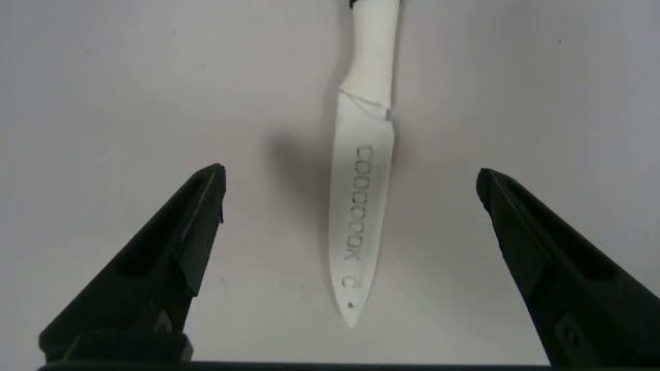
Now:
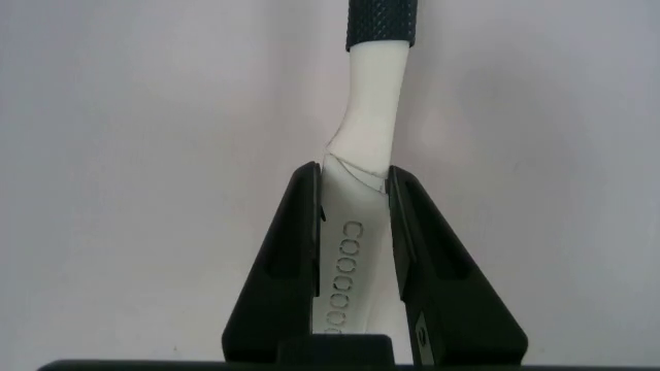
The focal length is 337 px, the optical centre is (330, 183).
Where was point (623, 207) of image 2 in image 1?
out of view
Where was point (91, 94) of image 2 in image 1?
[99, 38]
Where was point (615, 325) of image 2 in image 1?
out of view
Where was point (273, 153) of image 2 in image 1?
[294, 75]
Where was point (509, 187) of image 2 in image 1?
[556, 79]
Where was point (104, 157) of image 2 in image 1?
[125, 102]
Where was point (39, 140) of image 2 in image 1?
[60, 94]
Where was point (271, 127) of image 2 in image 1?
[288, 47]
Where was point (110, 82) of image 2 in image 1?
[116, 23]
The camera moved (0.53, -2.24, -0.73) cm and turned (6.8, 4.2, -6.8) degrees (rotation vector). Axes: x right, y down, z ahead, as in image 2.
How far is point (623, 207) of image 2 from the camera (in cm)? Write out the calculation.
Match in image 1: out of view, so can't triangulate
Depth ≈ 20.8 cm
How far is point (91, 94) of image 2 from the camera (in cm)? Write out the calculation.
Match in image 1: (99, 38)
Lens distortion: small
Corrected for the turn = (99, 38) rotated by (-6.8, -4.2, 6.8) degrees = (90, 50)
Parallax in y = 50 - 94 = -44 px
Pixels from centre = 50 - 183 = -133 px
Depth = (focal length * move down - pixels from centre * move ahead) / parallax = (337 * (-2.24) - (-133) * (-0.73)) / (-44) = (-754.88 - 97.09) / (-44) = -851.97 / (-44) = 19.4 cm
